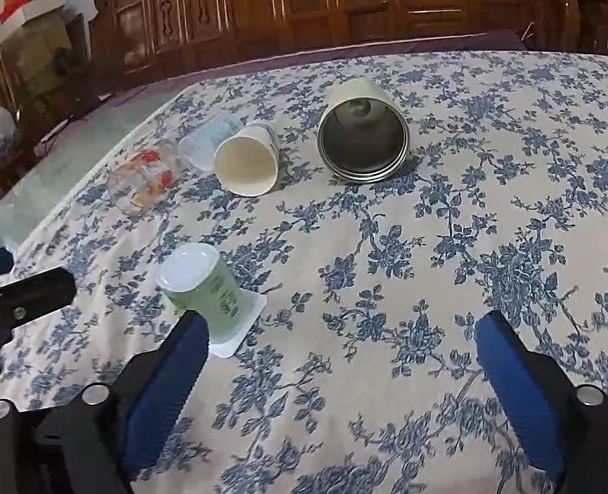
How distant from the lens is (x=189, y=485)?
199mm

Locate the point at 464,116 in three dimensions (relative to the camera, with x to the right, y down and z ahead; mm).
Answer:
(205, -168, 441)

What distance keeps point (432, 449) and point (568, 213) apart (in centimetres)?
23.5

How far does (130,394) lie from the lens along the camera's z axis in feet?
0.268

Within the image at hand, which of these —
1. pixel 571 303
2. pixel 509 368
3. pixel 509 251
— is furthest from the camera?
pixel 509 251

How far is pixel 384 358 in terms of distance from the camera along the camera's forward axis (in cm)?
23.6

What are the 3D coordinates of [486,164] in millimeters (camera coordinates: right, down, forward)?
(189, -84, 357)

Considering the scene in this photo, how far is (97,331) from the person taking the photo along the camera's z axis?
31.7 cm

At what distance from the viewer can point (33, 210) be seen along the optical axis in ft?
1.973

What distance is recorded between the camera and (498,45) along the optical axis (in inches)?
37.15

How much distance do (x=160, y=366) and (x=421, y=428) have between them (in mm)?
162

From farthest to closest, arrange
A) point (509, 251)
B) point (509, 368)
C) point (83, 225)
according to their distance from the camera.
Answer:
point (83, 225), point (509, 251), point (509, 368)

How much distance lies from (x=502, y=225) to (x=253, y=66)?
1.259 m

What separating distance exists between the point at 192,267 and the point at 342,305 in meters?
0.111

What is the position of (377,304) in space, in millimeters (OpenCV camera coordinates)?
(53, 42, 270)

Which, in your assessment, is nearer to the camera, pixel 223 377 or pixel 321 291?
pixel 223 377

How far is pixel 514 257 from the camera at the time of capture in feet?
0.860

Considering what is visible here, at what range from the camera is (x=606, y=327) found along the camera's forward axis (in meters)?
0.194

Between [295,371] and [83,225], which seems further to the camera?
[83,225]

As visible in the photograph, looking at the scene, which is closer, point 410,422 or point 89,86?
point 410,422

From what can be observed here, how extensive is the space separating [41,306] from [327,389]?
6.75 inches

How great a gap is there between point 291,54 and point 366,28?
29.9 centimetres

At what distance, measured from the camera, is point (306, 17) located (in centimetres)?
126.6
